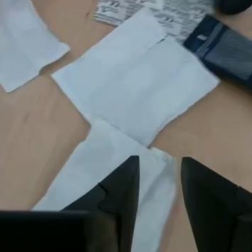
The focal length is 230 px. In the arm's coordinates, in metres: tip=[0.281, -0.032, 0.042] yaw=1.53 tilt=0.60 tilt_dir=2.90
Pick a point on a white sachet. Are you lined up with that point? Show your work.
White sachet: pixel (95, 161)
Where the gripper would land if it went straight down: (143, 170)
Gap right in the image ≈ -0.033 m
Gap up in the image ≈ 0.007 m
Image right, in the arm's axes = (cos(yaw), sin(yaw)) = (cos(1.53), sin(1.53)) = (0.041, 0.999)
Image up, in the arm's axes = (-sin(yaw), cos(yaw)) = (-0.999, 0.041)
Move = gap right * image right + gap up * image up = -0.033 * (0.041, 0.999) + 0.007 * (-0.999, 0.041) = (-0.008, -0.033) m
Target = tip + move = (0.281, -0.032) + (-0.008, -0.033) = (0.273, -0.065) m
Distance to move = sqrt((-0.008)^2 + (-0.033)^2) = 0.034 m
Lined up (within 0.02 m)? 0.034 >= 0.02, so no
